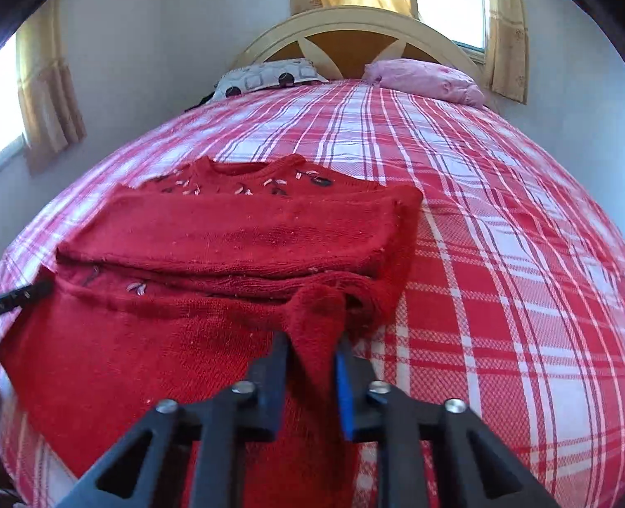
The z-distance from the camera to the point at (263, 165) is 11.9 in.
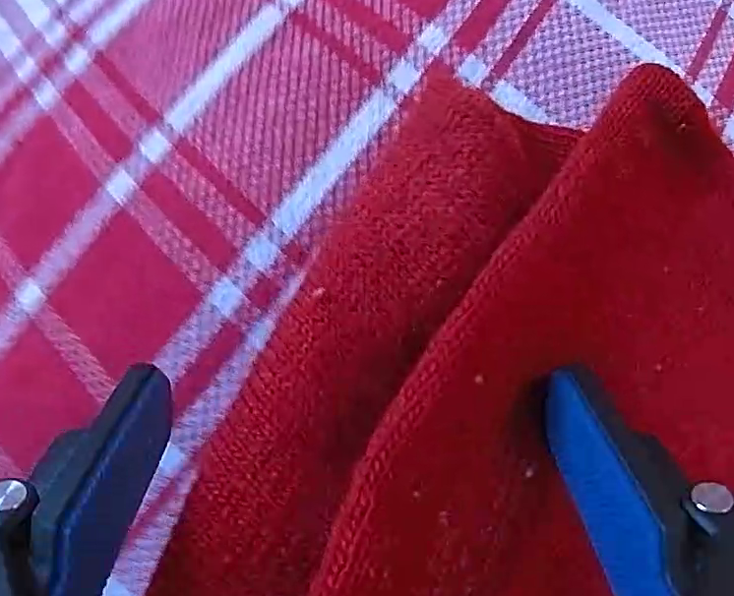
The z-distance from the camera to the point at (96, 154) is 5.7 in.
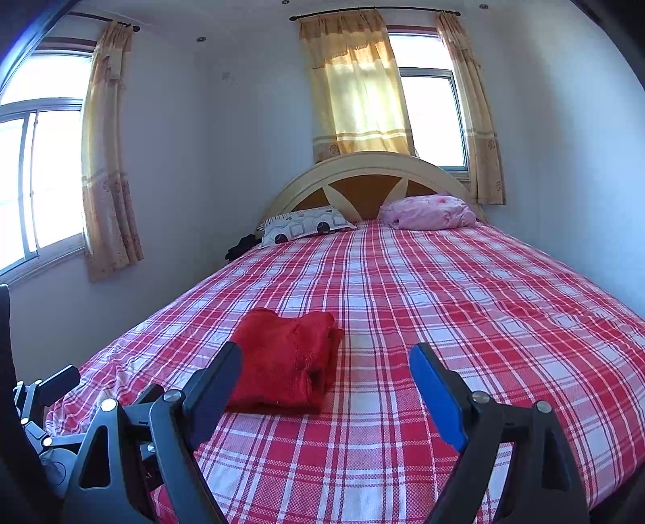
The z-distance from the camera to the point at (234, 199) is 79.3 in.
